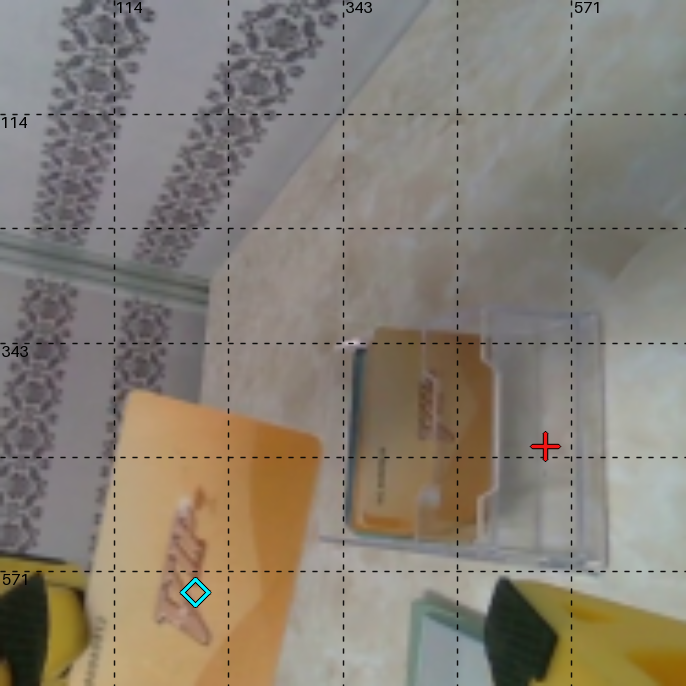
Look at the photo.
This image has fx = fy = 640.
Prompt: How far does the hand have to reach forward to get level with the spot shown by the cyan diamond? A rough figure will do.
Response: 4 cm

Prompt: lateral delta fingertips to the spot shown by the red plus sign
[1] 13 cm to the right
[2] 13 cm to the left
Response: [1] 13 cm to the right

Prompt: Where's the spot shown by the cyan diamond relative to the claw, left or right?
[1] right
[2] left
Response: [2] left

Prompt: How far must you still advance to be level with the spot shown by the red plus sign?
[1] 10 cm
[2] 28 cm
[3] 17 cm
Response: [3] 17 cm

